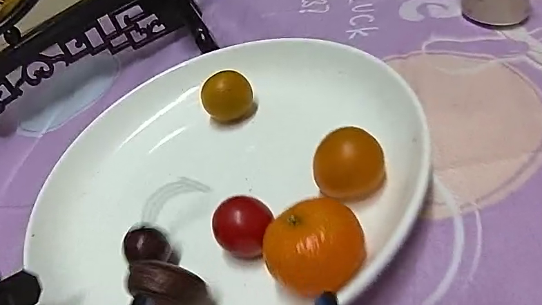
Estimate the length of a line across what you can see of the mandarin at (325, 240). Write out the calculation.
Physical span ≈ 4.4 cm
Edge pixels: (274, 277), (357, 218)
Apparent span = sqrt((357 - 274)^2 + (277 - 218)^2) = 102 px
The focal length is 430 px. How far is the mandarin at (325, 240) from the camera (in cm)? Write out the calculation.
Depth = focal length * physical span / apparent span = 430 * 4.4 / 102 = 18.5 cm
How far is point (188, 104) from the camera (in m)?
0.331
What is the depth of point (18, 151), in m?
0.438
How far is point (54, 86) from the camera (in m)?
0.467
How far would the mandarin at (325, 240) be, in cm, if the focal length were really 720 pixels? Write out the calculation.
Depth = focal length * physical span / apparent span = 720 * 4.4 / 102 = 31.1 cm
